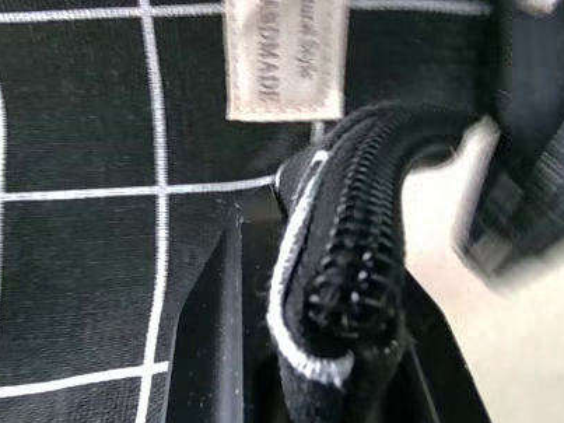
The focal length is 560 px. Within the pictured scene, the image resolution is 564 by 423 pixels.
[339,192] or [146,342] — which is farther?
[146,342]

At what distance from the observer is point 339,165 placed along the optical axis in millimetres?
64

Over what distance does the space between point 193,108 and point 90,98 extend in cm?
2.4

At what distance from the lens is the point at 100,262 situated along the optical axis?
0.409 feet

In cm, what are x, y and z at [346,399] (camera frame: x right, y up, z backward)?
(0.7, -1.9, -5.8)

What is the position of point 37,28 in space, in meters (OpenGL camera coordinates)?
(-0.052, 0.039, -0.111)

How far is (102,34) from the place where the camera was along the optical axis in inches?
4.52

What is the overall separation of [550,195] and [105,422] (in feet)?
0.322

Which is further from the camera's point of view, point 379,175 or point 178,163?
point 178,163

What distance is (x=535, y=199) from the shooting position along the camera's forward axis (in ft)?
0.365

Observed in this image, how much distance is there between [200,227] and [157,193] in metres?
0.013

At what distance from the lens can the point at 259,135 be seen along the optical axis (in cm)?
12.3

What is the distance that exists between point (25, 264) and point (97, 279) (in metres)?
0.017

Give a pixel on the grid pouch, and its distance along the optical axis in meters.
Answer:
[35,123], 0.122 meters

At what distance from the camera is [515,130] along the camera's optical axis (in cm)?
11.2

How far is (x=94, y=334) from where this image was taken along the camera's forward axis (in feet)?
0.392

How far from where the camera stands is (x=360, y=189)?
62mm

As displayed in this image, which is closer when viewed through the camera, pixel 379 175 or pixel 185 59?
pixel 379 175
